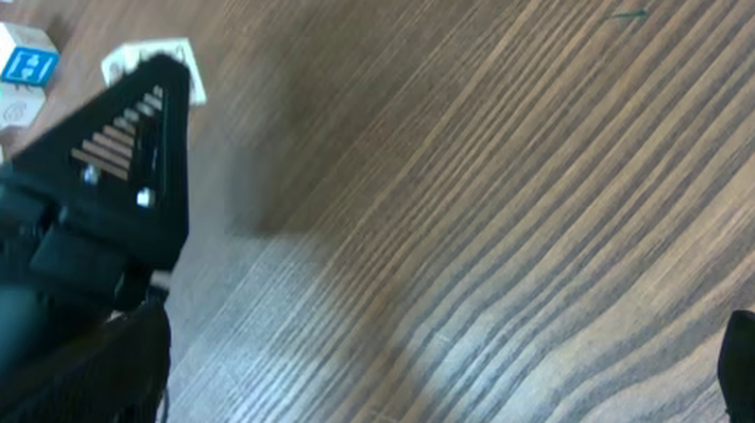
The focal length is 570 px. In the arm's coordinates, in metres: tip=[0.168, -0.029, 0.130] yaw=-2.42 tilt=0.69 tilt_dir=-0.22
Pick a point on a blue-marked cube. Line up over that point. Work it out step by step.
Blue-marked cube: pixel (20, 51)
Spot straight below the gripper: (605, 256)
Error right in the image ~ -0.379 m
Error up in the image ~ 0.116 m
Image right, in the arm's axes = (cos(yaw), sin(yaw)) = (cos(-2.42), sin(-2.42)) = (-0.751, -0.661)
Image up, in the arm's axes = (-sin(yaw), cos(yaw)) = (0.661, -0.751)
Move = error right * image right + error up * image up = -0.379 * (-0.751, -0.661) + 0.116 * (0.661, -0.751) = (0.361, 0.163) m
Goal = tip + move = (0.168, -0.029) + (0.361, 0.163) = (0.529, 0.134) m
Distance to move = sqrt(0.361**2 + 0.163**2) = 0.396 m
Already lined up (within 0.02 m)? 0.396 >= 0.02, so no
